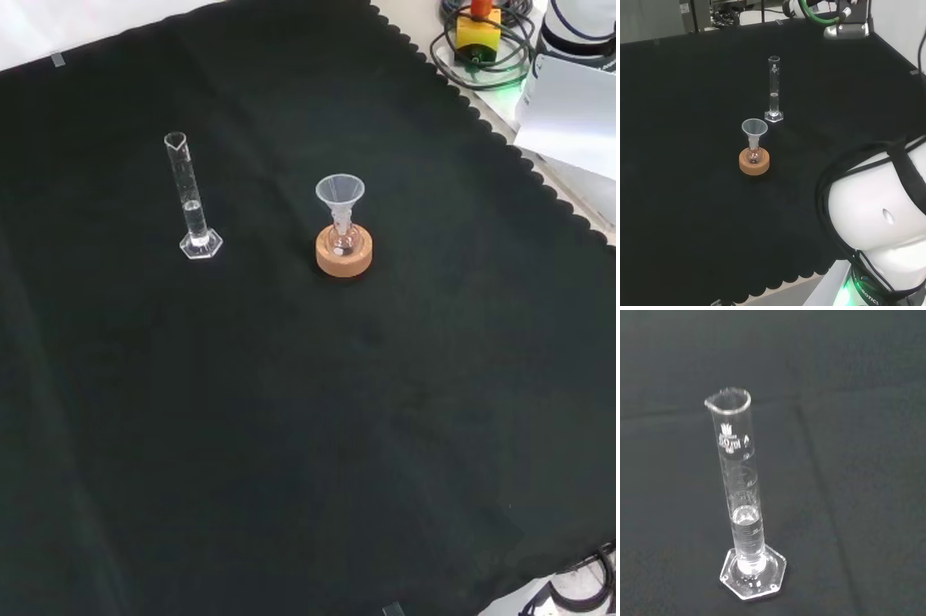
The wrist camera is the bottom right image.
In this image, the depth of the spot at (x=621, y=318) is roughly 0.849 meters.
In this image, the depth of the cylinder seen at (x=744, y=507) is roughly 0.397 meters.
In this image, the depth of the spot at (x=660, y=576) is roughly 0.473 meters.
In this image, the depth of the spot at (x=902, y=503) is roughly 0.526 meters.
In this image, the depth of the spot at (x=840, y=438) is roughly 0.602 meters.
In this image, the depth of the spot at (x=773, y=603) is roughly 0.448 meters.
